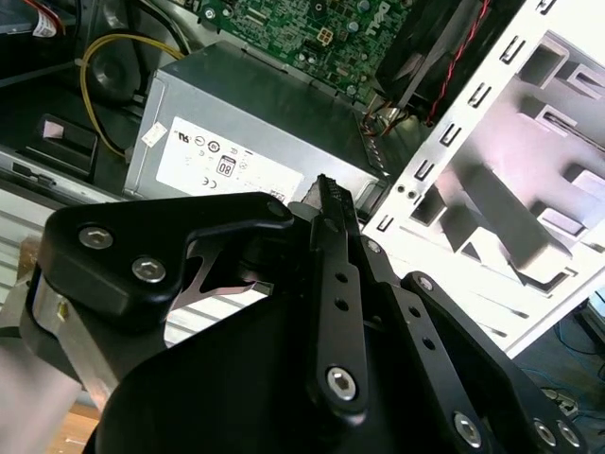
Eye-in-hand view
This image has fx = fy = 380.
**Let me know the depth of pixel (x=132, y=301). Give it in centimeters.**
6.9

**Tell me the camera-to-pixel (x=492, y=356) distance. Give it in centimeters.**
9.5

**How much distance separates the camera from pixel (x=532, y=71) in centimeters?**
30.1

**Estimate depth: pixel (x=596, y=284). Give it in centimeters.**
45.0

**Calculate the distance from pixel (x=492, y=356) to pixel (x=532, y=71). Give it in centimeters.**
29.4

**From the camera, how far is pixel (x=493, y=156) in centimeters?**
36.3

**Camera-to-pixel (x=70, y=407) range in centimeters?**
40.5

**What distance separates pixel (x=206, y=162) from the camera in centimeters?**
21.4

